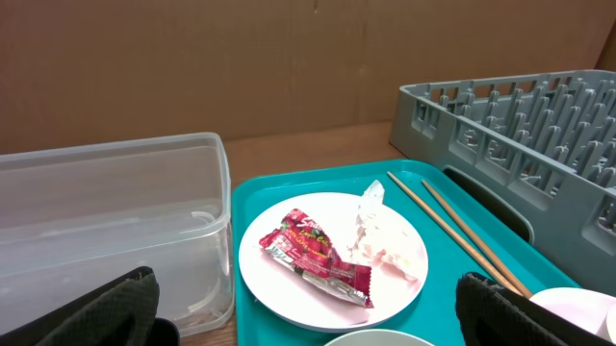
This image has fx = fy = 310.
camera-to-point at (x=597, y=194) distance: 27 cm
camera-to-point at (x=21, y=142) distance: 52 cm
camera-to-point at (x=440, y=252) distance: 33 cm
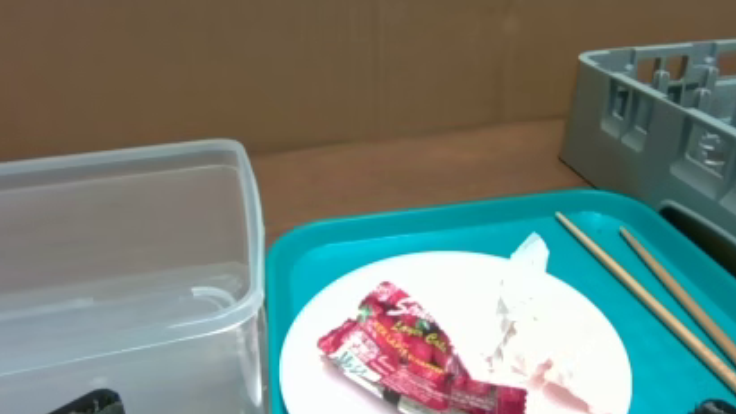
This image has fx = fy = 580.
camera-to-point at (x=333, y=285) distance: 36 cm
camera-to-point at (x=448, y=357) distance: 30 cm
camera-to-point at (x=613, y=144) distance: 49 cm
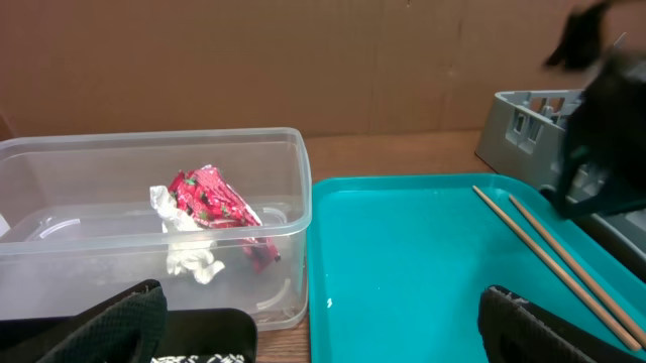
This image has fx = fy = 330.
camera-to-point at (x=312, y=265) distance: 31 cm
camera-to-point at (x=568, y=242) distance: 36 cm
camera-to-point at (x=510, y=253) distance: 34 cm
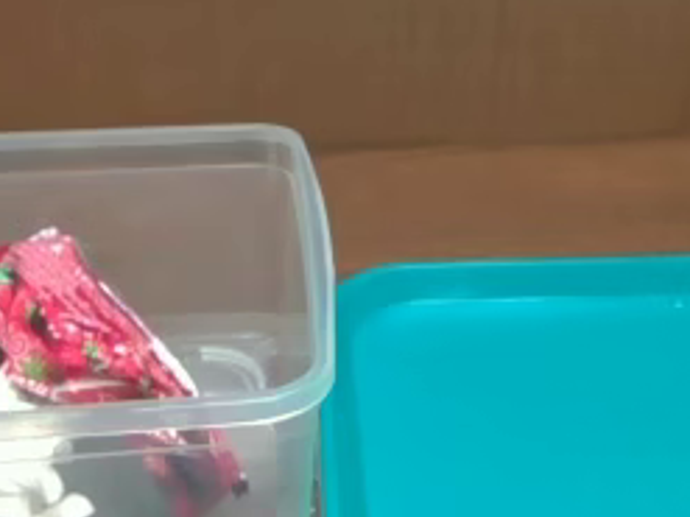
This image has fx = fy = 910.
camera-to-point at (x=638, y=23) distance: 60 cm
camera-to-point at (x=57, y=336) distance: 31 cm
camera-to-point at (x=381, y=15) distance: 58 cm
